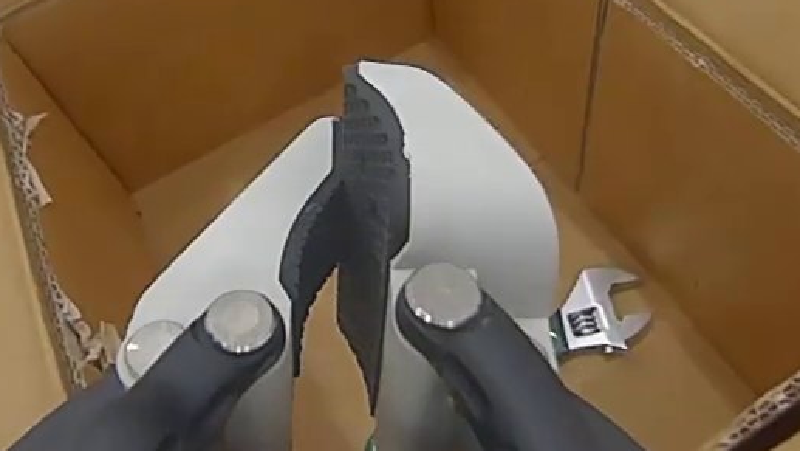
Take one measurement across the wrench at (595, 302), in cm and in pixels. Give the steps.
Actual span ≈ 4.1 cm
Opposite edges: (589, 268), (604, 352)
Span in pixels = √((604 - 589)² + (352 - 268)²) = 85 px
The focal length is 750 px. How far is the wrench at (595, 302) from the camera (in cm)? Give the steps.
Distance = focal length × actual span / span in pixels = 750 × 4.1 / 85 = 36.2 cm
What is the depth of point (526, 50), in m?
0.370
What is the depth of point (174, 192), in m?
0.455
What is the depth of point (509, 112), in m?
0.438
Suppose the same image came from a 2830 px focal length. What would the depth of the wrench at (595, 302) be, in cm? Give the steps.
Distance = focal length × actual span / span in pixels = 2830 × 4.1 / 85 = 136.5 cm
